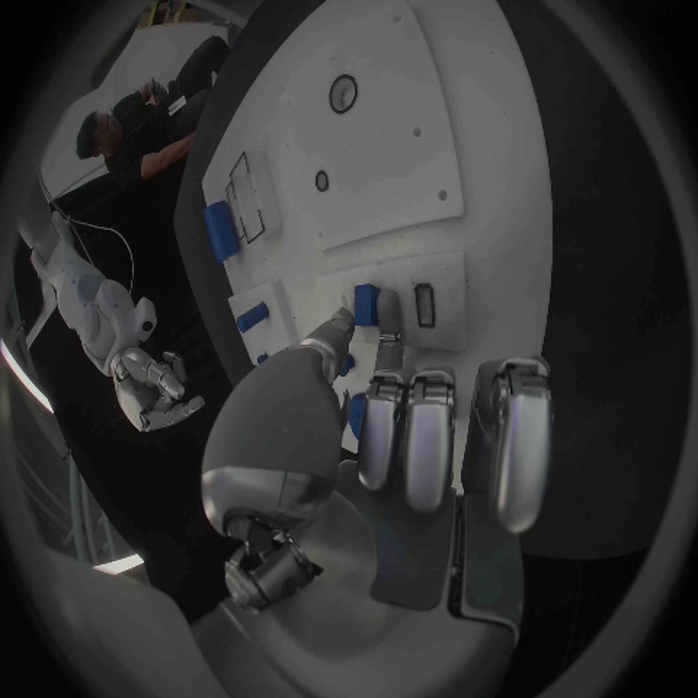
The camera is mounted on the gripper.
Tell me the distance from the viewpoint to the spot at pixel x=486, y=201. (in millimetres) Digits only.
80
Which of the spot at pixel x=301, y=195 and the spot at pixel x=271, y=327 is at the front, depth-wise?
spot at pixel x=301, y=195
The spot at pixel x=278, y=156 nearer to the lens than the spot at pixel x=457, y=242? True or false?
false
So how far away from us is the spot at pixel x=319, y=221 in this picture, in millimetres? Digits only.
138
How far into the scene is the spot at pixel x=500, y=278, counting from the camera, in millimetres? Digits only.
91
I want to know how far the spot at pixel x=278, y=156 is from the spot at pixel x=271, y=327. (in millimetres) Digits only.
158
